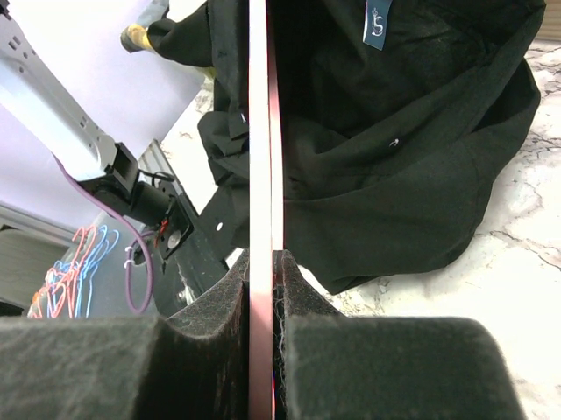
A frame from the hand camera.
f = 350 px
closer to camera (the spot at pixel (81, 199) vs the spot at pixel (176, 194)) = spot at pixel (176, 194)
distance camera to the spot at pixel (416, 133) (inches) = 9.0
the spot at pixel (430, 69) to the spot at pixel (81, 199) straight line (inches) = 31.6
the spot at pixel (430, 69) observed depth (inches) = 8.9
distance camera to the spot at pixel (61, 236) (inches) = 30.9
the spot at pixel (143, 371) camera depth (inches) = 1.2
